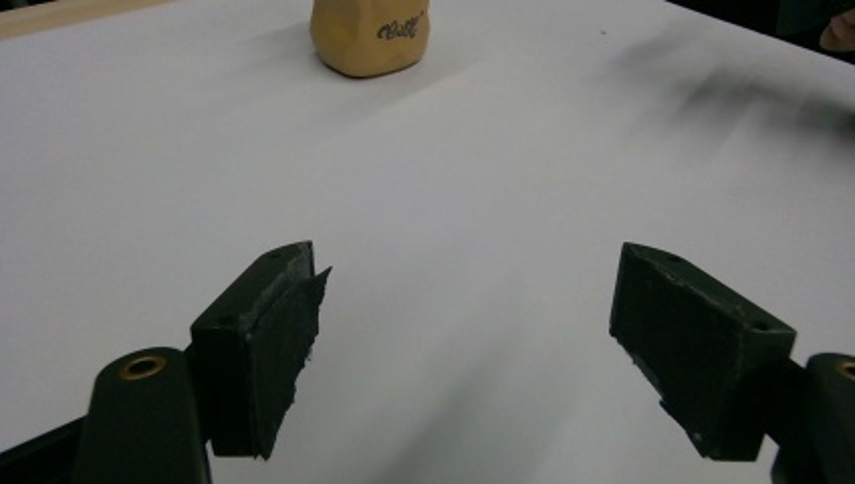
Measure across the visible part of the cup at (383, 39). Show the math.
Actual size ≈ 8.2 cm
Opposite edges: (313, 39), (428, 39)
Apparent size = 428 - 313 = 115 px
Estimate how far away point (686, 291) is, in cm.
7.8
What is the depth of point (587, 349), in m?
0.191
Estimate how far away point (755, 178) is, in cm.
29.0
